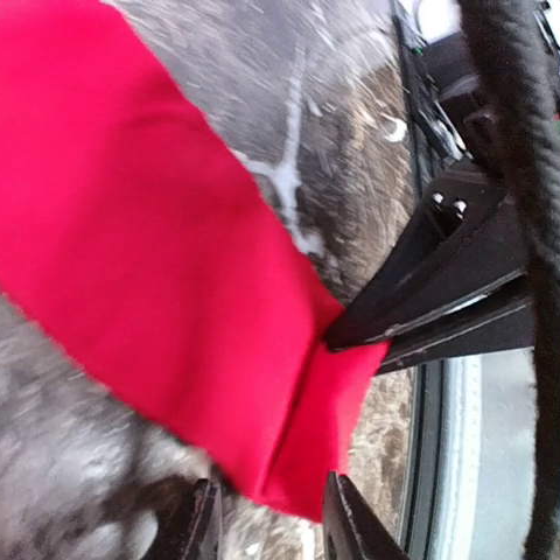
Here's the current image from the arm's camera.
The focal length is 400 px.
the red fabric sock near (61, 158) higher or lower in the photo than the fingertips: Higher.
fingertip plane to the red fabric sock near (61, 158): 3 cm.
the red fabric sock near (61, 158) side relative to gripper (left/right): Left.
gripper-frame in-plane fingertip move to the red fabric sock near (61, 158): Left by 5 cm, up by 8 cm.
